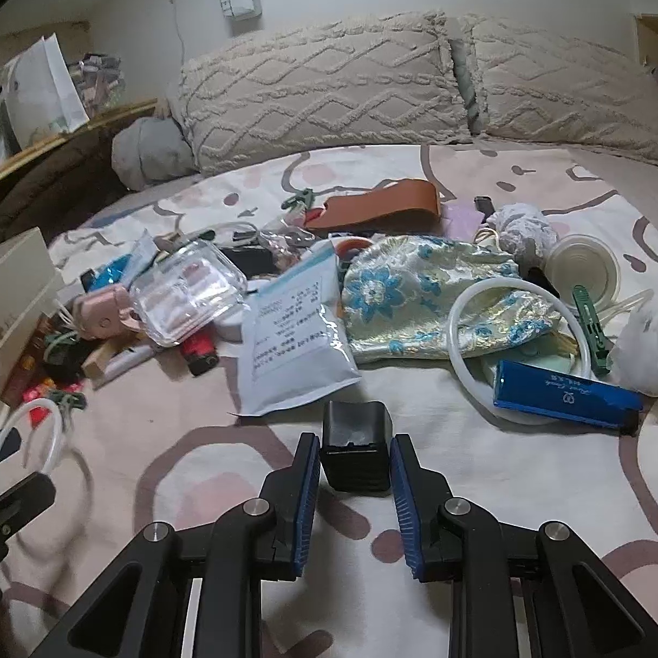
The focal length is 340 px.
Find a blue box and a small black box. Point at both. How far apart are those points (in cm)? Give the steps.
Blue box: at (563, 393), depth ≈ 12.2 cm
Small black box: at (355, 457), depth ≈ 10.7 cm
Gap across the image ≈ 9.0 cm
Depth gap = 12.2 − 10.7 = 1.5 cm
Straight-line distance = √(gap across the image² + depth gap²) = √(9.0² + 1.5²) = 9.1 cm
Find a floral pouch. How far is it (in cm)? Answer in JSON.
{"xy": [422, 300], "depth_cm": 16.8}
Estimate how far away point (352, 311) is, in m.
0.170
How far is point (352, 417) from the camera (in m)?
0.113
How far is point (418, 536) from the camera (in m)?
0.071
